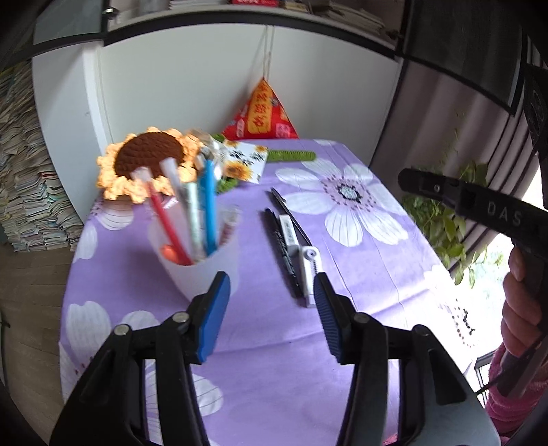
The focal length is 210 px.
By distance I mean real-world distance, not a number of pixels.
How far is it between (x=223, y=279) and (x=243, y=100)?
2.028ft

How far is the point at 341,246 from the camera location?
285 mm

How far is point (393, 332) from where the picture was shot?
0.230 feet

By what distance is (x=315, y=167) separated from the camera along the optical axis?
41.8 cm

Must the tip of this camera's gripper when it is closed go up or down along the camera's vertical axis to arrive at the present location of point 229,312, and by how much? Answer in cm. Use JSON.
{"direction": "down", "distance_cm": 5.8}

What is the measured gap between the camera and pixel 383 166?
2.918 feet

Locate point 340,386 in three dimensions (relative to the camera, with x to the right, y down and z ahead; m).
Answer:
(0.066, 0.163, 0.158)

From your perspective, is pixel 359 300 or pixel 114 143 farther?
pixel 114 143

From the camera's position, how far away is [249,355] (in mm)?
176

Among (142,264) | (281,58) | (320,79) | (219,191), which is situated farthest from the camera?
(320,79)

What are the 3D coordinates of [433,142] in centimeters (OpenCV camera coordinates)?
(60.7, -31.2, 59.5)

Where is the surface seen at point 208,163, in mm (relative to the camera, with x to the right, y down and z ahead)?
(-55, -50, 164)

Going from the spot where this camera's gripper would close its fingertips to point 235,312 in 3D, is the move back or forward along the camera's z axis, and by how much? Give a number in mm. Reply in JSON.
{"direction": "forward", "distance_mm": 76}

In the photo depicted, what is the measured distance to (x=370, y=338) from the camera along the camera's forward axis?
63 millimetres

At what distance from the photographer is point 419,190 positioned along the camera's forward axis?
12.0cm

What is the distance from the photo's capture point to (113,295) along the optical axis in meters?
0.187

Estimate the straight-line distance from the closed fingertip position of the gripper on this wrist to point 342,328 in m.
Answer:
0.064

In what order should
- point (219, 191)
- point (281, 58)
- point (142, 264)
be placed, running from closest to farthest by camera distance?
1. point (142, 264)
2. point (219, 191)
3. point (281, 58)

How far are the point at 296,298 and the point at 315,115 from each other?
0.659 meters

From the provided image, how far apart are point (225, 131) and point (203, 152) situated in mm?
243

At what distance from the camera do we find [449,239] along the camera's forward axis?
0.502m

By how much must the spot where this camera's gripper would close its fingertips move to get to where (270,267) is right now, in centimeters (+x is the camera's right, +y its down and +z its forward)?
(-0.6, 1.7, 12.0)

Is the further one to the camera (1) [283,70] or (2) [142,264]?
(1) [283,70]

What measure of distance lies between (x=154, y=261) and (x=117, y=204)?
0.154 metres

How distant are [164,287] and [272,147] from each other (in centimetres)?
36.1

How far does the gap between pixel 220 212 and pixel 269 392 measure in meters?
0.177

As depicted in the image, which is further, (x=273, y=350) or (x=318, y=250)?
(x=318, y=250)
